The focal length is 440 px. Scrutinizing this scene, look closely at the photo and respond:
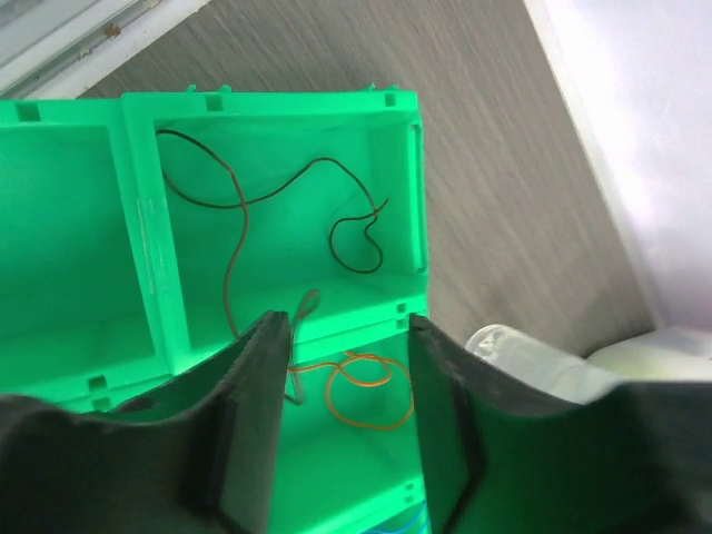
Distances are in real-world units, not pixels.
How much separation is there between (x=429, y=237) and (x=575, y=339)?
8.83 inches

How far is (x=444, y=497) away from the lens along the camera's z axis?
0.297 feet

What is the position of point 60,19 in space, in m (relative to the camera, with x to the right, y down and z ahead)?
(-0.163, -0.137, 0.238)

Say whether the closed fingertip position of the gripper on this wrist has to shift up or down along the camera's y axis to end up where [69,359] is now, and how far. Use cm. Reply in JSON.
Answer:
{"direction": "down", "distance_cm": 2.3}

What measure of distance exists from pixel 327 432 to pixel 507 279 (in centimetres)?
20.5

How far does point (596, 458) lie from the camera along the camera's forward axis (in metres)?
0.041

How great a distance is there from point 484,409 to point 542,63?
0.385m

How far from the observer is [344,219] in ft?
0.994

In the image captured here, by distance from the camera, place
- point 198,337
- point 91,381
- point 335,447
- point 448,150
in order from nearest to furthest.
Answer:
point 91,381
point 198,337
point 335,447
point 448,150

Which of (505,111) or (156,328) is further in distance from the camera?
(505,111)

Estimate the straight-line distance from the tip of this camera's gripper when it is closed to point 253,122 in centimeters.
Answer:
12.1

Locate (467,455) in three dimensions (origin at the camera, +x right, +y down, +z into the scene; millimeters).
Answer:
(18, 31, 72)

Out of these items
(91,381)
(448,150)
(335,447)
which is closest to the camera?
(91,381)

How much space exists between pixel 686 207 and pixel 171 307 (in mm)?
470

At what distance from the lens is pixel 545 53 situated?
0.367 m

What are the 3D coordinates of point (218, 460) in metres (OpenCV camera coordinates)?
(-0.023, 0.031, 0.071)

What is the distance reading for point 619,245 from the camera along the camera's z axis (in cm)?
46.0

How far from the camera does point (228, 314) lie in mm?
230

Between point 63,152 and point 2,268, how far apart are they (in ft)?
0.224

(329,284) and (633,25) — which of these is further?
(633,25)

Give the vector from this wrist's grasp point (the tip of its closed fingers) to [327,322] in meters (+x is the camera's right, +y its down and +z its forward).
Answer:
(-0.012, 0.009, 0.077)

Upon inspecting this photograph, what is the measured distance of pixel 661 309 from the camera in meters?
0.524

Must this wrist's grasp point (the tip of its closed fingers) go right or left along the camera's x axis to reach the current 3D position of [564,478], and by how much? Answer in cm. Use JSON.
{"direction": "right", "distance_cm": 2.6}

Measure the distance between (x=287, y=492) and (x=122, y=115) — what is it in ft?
0.757

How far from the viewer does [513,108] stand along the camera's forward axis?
1.185 feet

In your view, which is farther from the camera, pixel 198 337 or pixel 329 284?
pixel 329 284

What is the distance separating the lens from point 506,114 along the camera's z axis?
35.8cm
